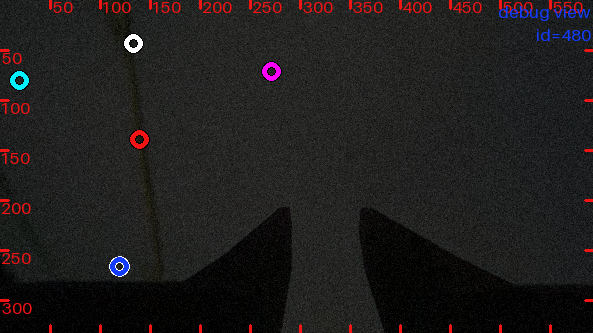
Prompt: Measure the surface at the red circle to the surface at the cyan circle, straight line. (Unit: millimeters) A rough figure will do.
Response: Roughly 168mm

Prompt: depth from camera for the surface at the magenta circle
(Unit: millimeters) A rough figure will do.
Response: Roughly 176mm

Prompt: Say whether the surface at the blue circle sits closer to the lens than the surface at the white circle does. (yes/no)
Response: No

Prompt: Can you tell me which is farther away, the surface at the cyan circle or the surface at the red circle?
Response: The surface at the cyan circle

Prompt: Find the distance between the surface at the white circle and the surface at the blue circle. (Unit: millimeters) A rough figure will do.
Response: Roughly 200mm

